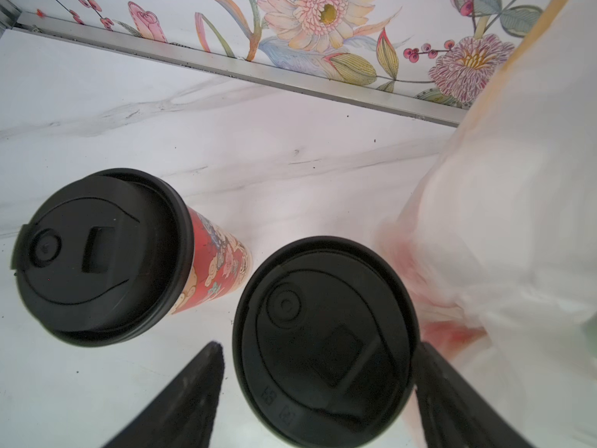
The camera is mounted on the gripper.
### What's the range from the camera to the spot at pixel (330,143)? Report lengths in metres. A rough figure will do. Digits only.
0.32

### Order the spot at pixel (212,388) and the spot at pixel (286,339) by distance to the camera: which is closest?
spot at pixel (212,388)

### I'm trying to figure out if the spot at pixel (157,187) or the red cup at (323,342) is closer to the camera. Which?
red cup at (323,342)

### Please compare the spot at pixel (236,370) and the spot at pixel (81,22) and say which is nearer to the camera.
spot at pixel (236,370)

### Find the distance between the red cup at (323,342) and the spot at pixel (157,187). Report lengths in metres. A rough figure will do. Digits only.
0.11

### Tell me how far it is between the spot at pixel (330,143) and the spot at pixel (236,370). Report lengths in metres. A rough figure will do. Digits only.
0.26

### Please tell me the depth of the spot at pixel (238,331) as seen from the camera. Report lengths in metres. A rough figure will do. Digits only.
0.12

### How far is the spot at pixel (238,331) from the spot at pixel (81,22)? Report lengths in metres. A rough figure will do. Digits only.
0.57

